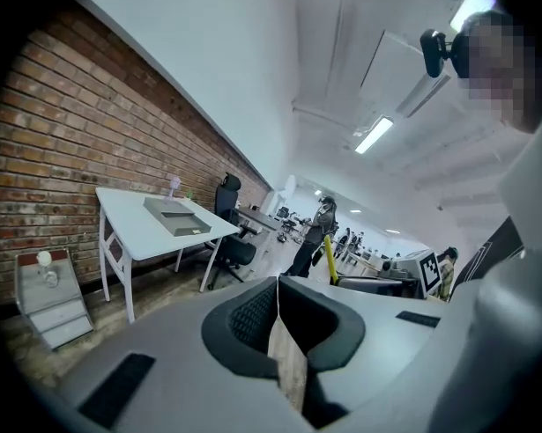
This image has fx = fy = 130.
can see the grey box - 1
